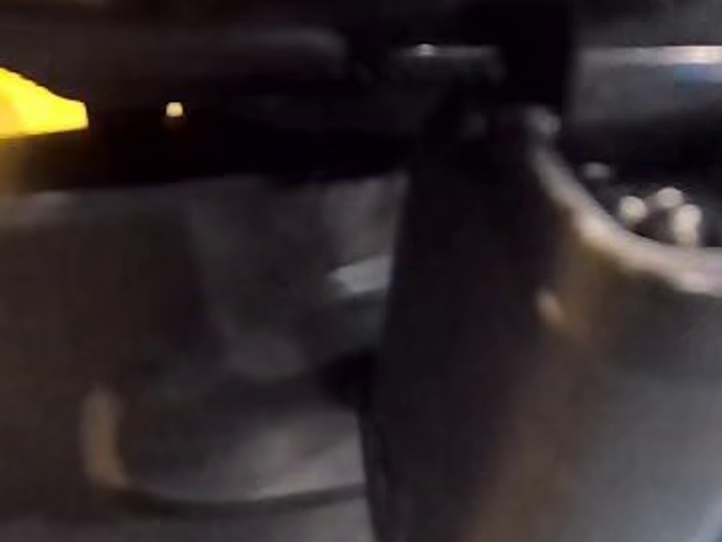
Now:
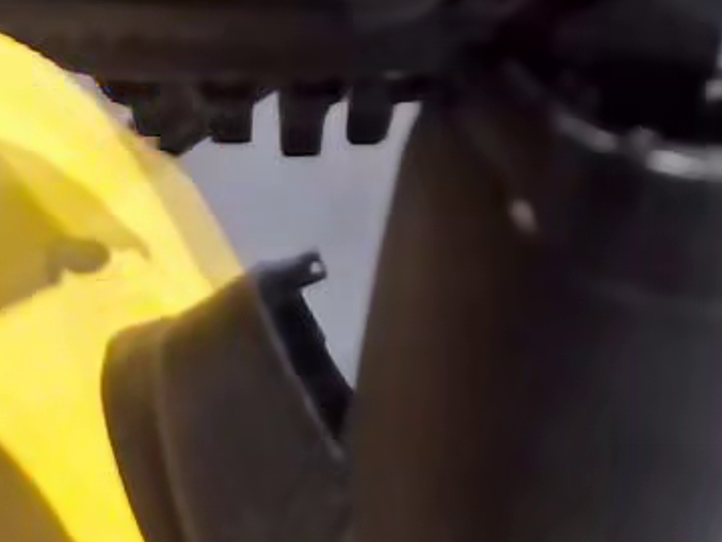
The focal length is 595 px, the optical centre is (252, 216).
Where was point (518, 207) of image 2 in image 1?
on the gripper
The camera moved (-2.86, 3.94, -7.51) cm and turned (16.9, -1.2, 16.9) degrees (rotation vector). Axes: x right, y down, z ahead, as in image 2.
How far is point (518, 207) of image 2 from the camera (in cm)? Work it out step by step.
In image 1: it moves with the camera, so can't triangulate
Depth by eye ~ 5.0 cm
